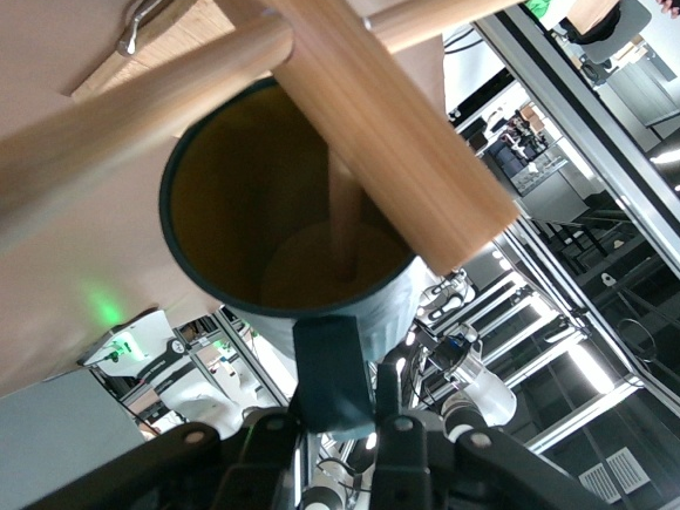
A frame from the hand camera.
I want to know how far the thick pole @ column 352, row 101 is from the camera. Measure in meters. 0.096 m
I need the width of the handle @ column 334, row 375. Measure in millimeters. 18 mm
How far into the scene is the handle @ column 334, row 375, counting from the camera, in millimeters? 117 mm
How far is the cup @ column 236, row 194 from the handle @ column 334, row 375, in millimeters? 84 mm
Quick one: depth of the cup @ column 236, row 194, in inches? 6.7 in
